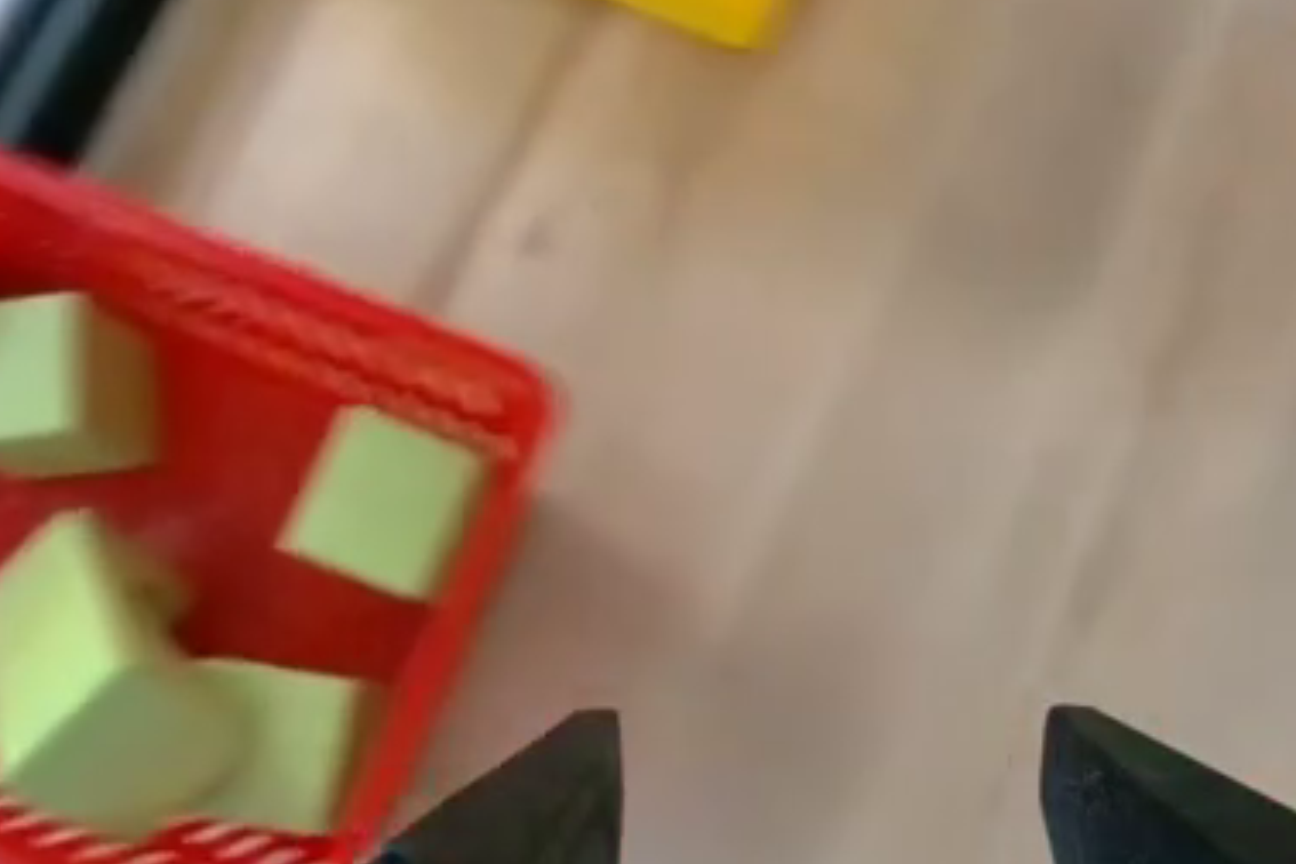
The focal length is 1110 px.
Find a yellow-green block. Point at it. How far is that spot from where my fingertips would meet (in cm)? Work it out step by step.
Where the fingertips would meet: at (847, 766), depth ≈ 11.0 cm
Yellow-green block: at (399, 478), depth ≈ 21.3 cm
Forward = object depth - fingertip depth = 21.3 - 11.0 = 10.3 cm
Right of the fingertips ≈ -7.6 cm
Down from the fingertips ≈ -3.7 cm
Total distance = √(forward² + right² + down²) = √(10.3² + (-7.6)² + (-3.7)²) = 13.3 cm
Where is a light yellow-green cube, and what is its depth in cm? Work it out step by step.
Pixel: (32, 372)
Edges: (36, 296), (36, 474)
Span in pixels = 474 - 296 = 178 px
True span ≈ 3.6 cm
Depth = focal length · true span / span in pixels = 1110 · 3.6 / 178 = 22.4 cm
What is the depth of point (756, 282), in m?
0.25
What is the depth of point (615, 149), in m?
0.26
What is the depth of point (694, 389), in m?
0.25
